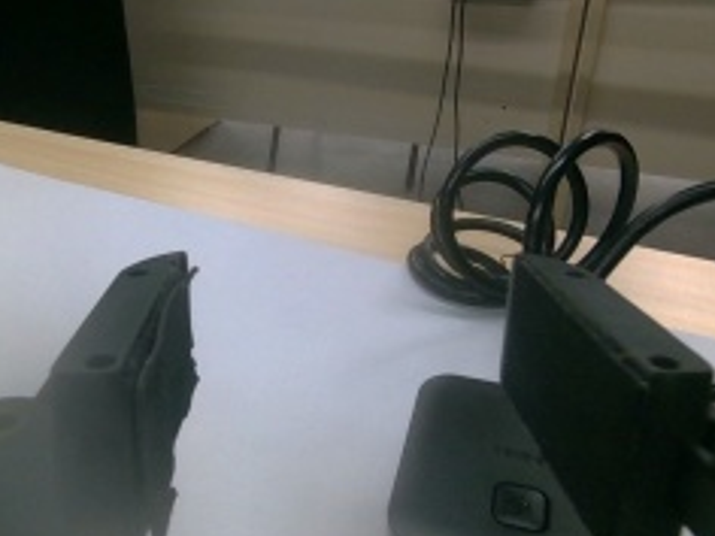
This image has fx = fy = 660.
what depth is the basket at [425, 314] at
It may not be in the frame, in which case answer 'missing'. missing
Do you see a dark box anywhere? yes
